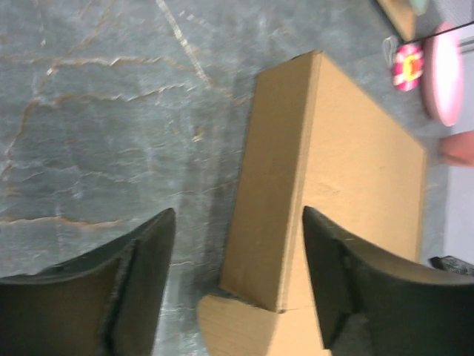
the box seen at <324, 150> left or right of hand: right
the box seen at <324, 150> along-axis offset from the fingertips: 2.8 in
